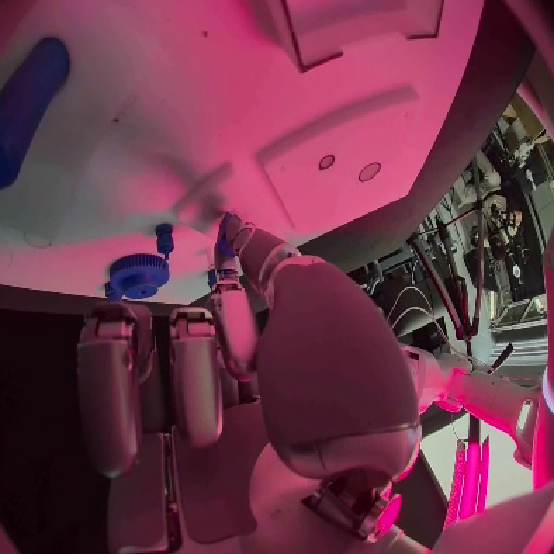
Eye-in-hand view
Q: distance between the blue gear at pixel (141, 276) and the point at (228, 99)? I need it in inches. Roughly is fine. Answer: approx 6 inches
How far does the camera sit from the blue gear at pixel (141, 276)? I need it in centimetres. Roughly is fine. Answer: I'd say 15 centimetres.
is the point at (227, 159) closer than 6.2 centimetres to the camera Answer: no
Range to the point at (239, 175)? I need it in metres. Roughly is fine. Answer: Approximately 0.11 metres.
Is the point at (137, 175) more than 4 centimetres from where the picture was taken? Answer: yes
